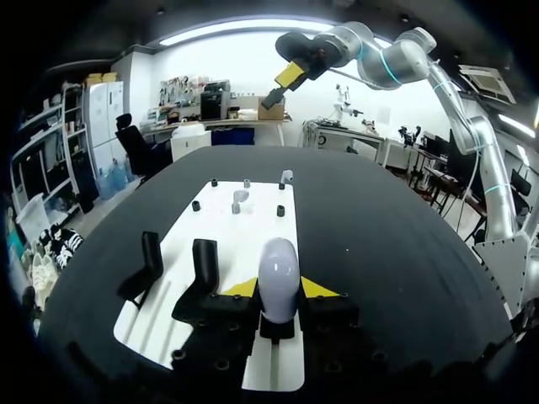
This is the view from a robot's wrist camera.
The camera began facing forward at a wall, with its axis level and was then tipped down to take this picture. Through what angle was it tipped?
30°
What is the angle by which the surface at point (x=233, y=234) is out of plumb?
90°
